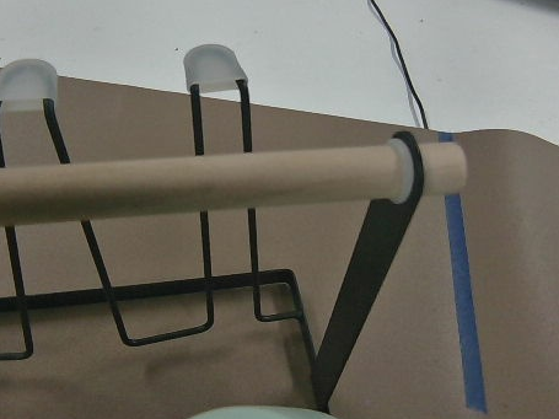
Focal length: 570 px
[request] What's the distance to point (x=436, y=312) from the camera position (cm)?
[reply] 32.6
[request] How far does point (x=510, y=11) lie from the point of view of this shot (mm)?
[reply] 704
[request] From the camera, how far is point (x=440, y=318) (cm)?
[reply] 32.4
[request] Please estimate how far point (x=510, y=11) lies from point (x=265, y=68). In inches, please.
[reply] 13.0
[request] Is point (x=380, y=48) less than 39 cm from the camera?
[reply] no
